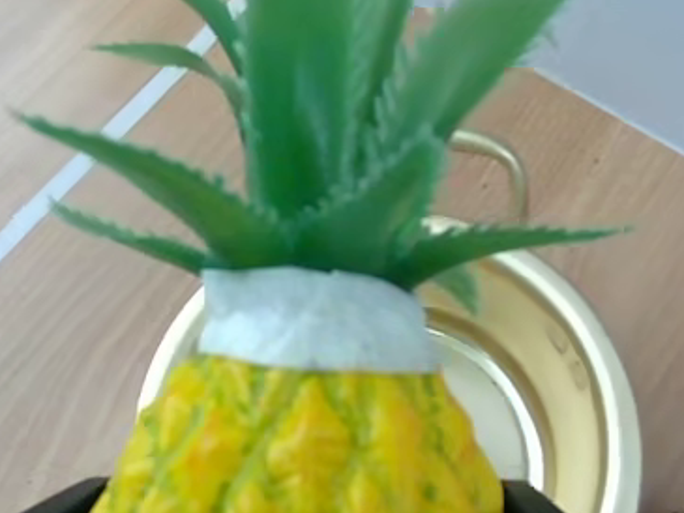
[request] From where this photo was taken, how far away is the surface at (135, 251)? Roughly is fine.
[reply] Maybe 35cm.
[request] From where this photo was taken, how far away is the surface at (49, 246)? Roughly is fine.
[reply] Maybe 35cm.
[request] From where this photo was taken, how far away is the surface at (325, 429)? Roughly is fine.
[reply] Maybe 8cm.
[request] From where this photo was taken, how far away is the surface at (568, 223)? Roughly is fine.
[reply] Maybe 33cm.
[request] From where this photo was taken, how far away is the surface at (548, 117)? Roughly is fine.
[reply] Maybe 36cm.
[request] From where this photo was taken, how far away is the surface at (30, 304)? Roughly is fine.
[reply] Maybe 34cm.
